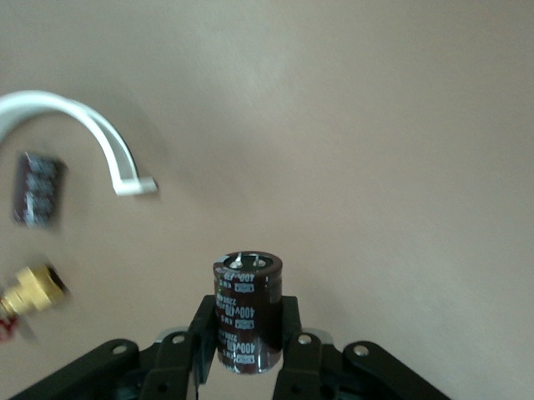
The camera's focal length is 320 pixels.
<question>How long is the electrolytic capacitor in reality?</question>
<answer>0.052 m</answer>
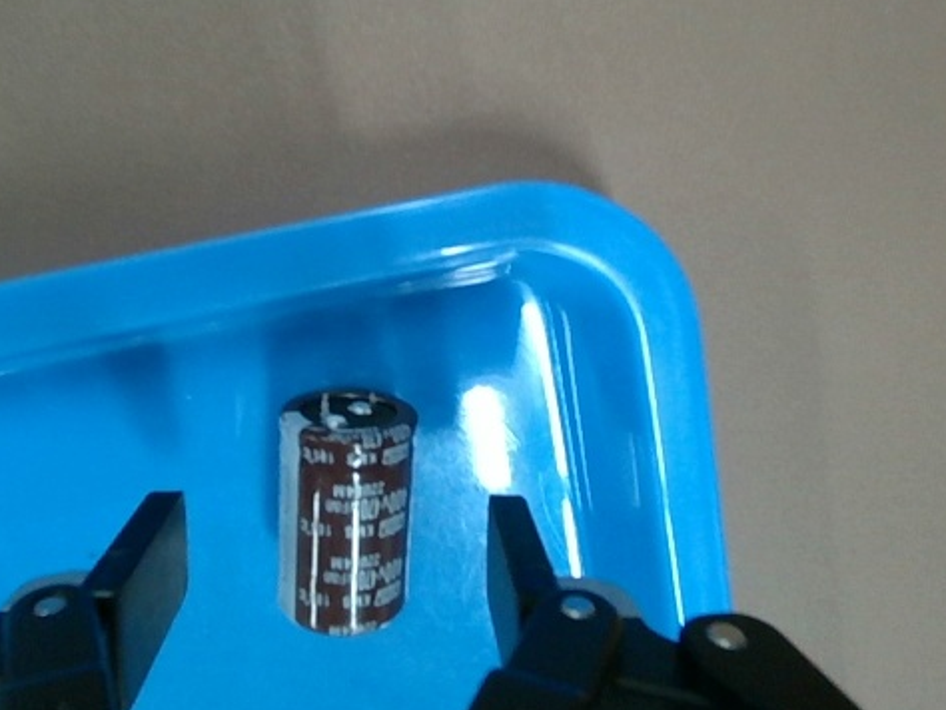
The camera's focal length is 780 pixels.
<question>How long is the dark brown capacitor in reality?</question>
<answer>0.053 m</answer>
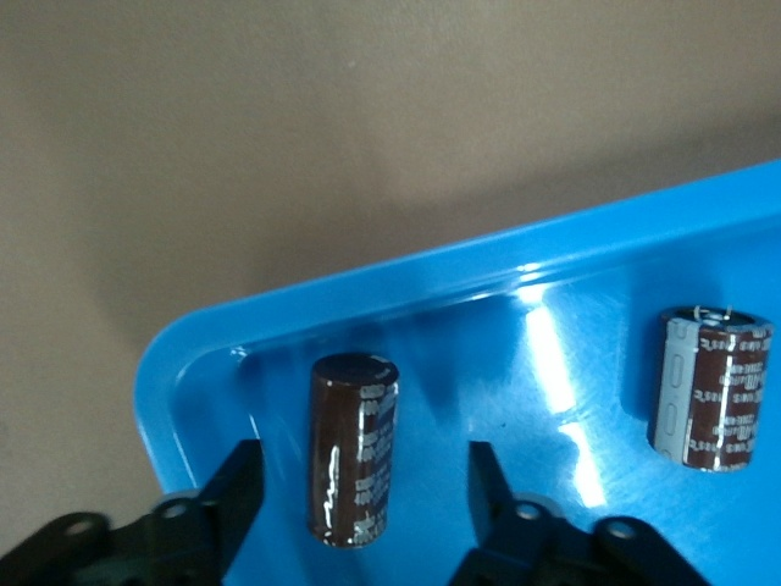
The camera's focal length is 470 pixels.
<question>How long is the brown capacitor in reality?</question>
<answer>0.066 m</answer>
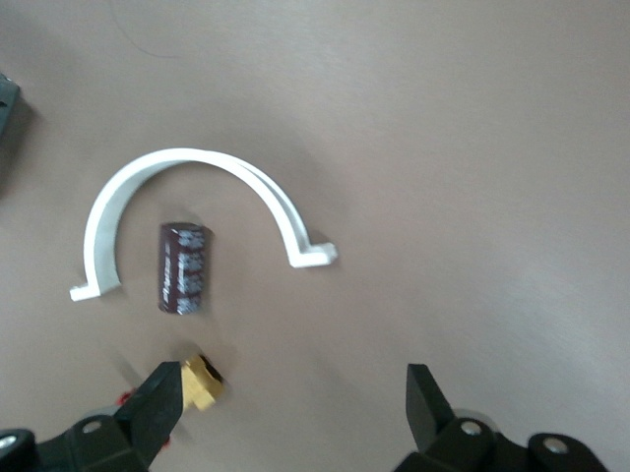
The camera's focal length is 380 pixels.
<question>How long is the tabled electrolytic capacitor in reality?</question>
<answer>0.064 m</answer>
